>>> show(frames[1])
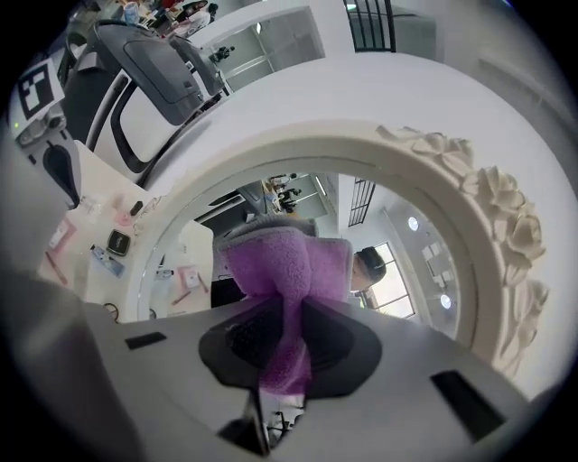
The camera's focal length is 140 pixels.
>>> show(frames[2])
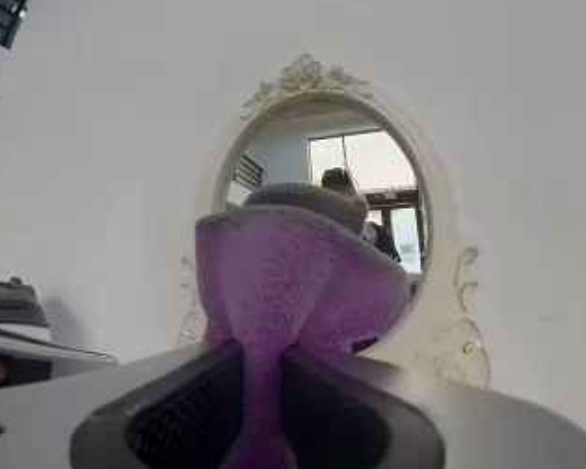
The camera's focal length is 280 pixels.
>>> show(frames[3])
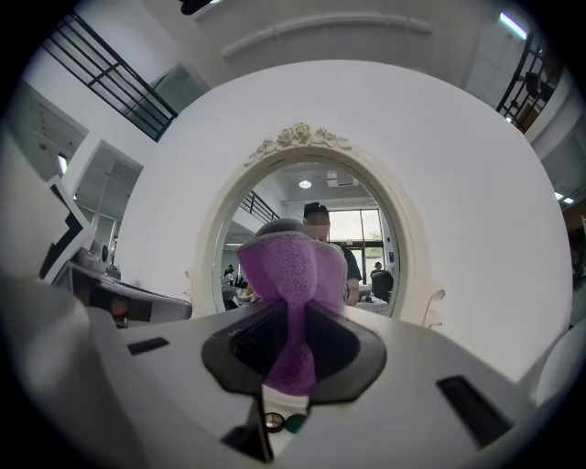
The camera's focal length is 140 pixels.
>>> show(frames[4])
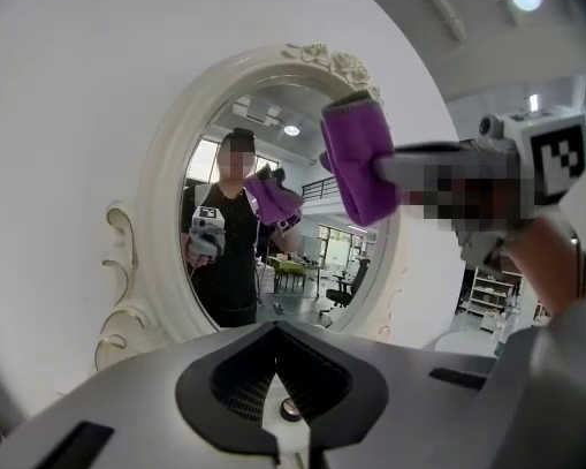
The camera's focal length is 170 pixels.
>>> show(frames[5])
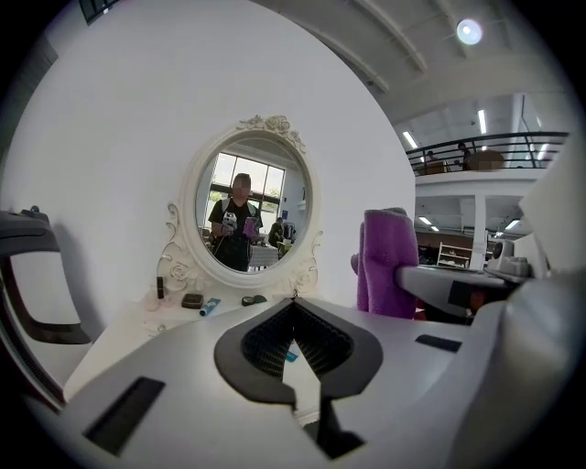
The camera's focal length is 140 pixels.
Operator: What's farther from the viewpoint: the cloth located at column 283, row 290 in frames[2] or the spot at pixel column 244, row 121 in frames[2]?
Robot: the spot at pixel column 244, row 121 in frames[2]
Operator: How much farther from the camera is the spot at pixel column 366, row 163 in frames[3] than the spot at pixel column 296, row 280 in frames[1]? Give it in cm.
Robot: 17.1cm
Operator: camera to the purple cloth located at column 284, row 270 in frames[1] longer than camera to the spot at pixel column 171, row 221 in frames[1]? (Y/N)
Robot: N
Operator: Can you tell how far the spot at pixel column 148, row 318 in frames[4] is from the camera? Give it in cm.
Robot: 16.4cm
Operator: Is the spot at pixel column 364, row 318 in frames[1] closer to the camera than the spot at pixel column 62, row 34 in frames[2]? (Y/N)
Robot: Y
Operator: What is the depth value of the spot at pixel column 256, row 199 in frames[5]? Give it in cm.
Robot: 52.3cm
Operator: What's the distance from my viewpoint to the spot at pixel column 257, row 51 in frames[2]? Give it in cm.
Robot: 62.1cm
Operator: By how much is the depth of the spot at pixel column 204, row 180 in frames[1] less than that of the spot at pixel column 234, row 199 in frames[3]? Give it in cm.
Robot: 17.5cm
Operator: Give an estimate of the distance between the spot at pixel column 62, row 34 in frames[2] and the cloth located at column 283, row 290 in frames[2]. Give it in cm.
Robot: 185.7cm
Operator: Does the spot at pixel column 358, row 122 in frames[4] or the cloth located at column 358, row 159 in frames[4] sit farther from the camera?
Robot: the cloth located at column 358, row 159 in frames[4]
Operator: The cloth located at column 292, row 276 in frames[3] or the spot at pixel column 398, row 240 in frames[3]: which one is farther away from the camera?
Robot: the spot at pixel column 398, row 240 in frames[3]
